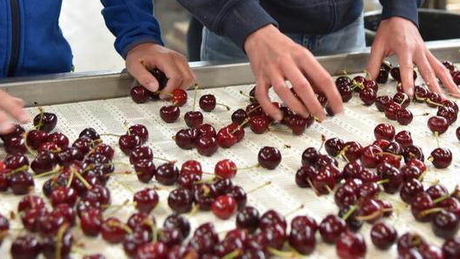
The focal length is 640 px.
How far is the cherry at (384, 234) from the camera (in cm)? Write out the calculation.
Edge pixels: (383, 222), (383, 250)
Actual span: about 3.9 cm
Apparent span = 250 - 222 = 28 px
Distance from the camera = focal length * actual span / apparent span = 640 * 3.9 / 28 = 89.1 cm
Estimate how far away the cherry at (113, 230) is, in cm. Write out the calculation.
Edge pixels: (102, 222), (124, 238)
Actual span: about 3.7 cm
Apparent span = sqrt((124 - 102)^2 + (238 - 222)^2) = 27 px
Distance from the camera = focal length * actual span / apparent span = 640 * 3.7 / 27 = 87.7 cm
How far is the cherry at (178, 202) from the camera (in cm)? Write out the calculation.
Edge pixels: (179, 187), (179, 213)
Actual span: about 4.0 cm
Apparent span = 213 - 187 = 26 px
Distance from the camera = focal length * actual span / apparent span = 640 * 4.0 / 26 = 98.5 cm
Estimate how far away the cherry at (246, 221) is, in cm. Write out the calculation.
Edge pixels: (250, 206), (250, 232)
Actual span: about 3.9 cm
Apparent span = 232 - 206 = 26 px
Distance from the camera = focal length * actual span / apparent span = 640 * 3.9 / 26 = 96.0 cm
